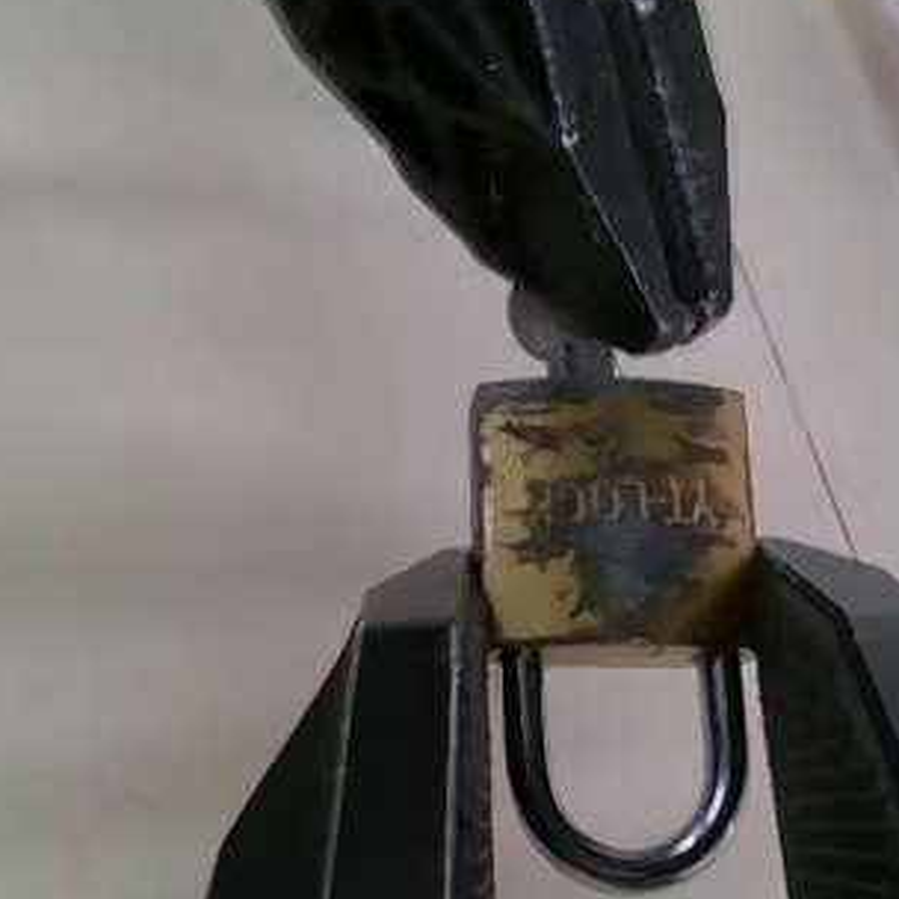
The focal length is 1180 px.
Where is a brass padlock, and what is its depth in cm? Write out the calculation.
Pixel: (616, 539)
Opposite edges: (476, 523), (751, 510)
Apparent size = sqrt((751 - 476)^2 + (523 - 510)^2) = 275 px
Physical size: about 2.3 cm
Distance from the camera = focal length * physical size / apparent size = 1180 * 2.3 / 275 = 9.9 cm
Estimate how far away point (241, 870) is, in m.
0.065
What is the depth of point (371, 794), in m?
0.067
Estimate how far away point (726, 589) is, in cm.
9.9
